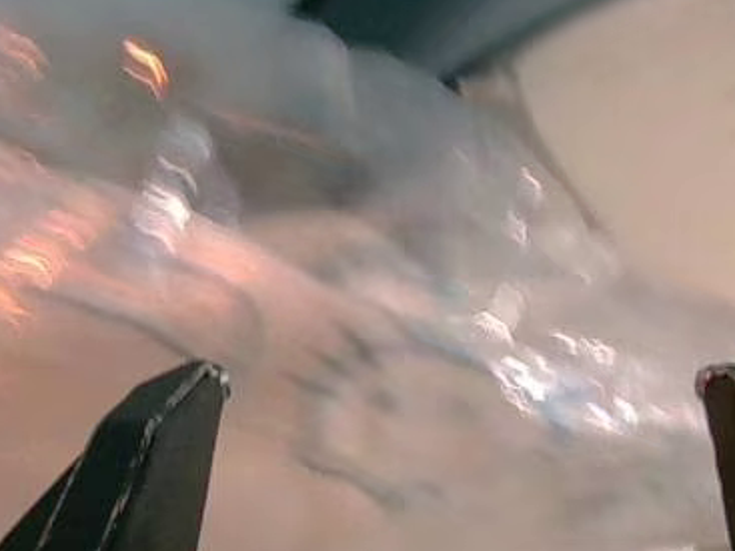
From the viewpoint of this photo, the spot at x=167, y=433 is 89 mm away.
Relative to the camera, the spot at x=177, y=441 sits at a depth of 91 mm.
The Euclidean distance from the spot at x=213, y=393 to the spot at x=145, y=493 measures 24 mm.
